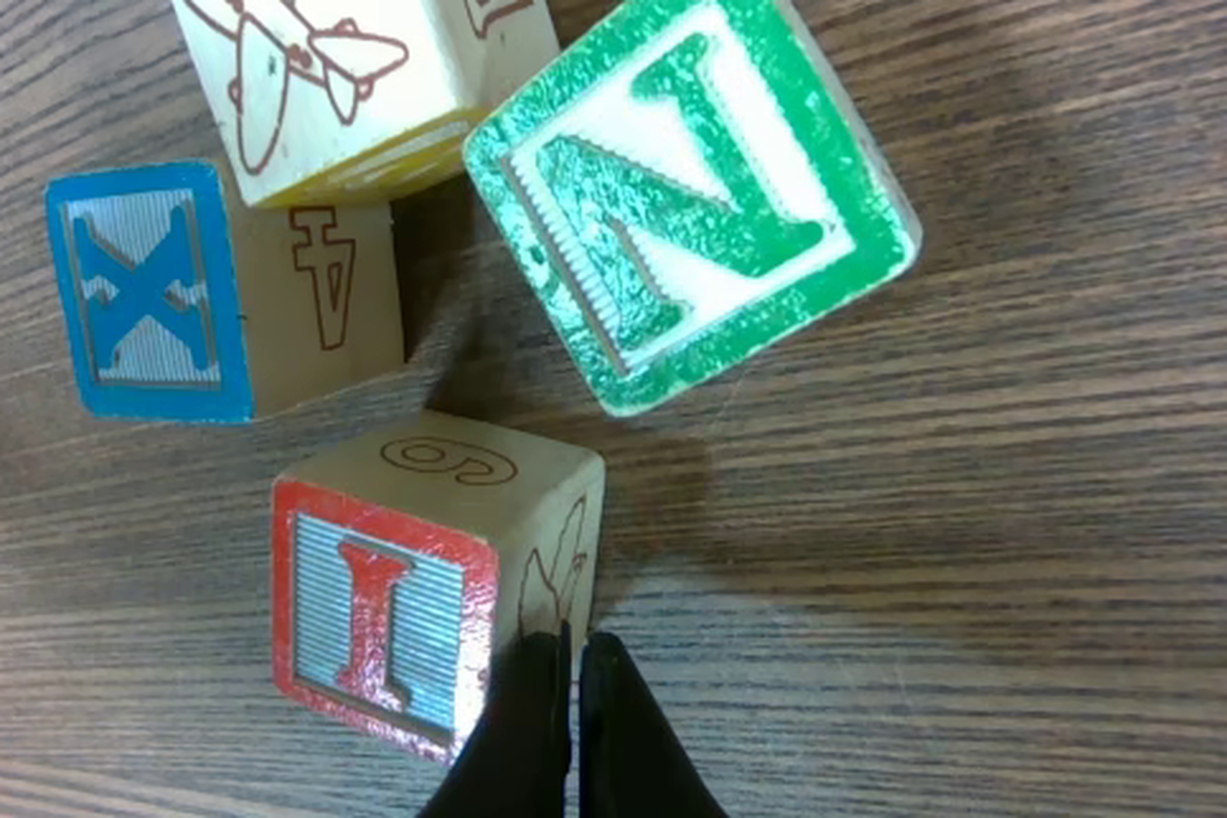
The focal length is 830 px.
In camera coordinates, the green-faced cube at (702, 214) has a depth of 6.7cm.
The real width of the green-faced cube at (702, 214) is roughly 3.0cm.
